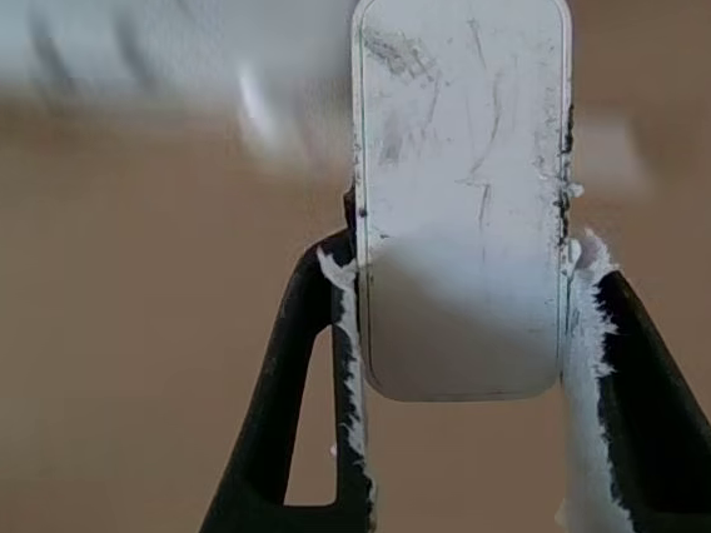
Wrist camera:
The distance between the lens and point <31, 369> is 35 centimetres.
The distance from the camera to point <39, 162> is 37 centimetres.
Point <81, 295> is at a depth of 36 centimetres.
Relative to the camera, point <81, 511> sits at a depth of 33 centimetres.
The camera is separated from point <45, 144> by 37 centimetres.
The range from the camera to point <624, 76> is 42 centimetres.
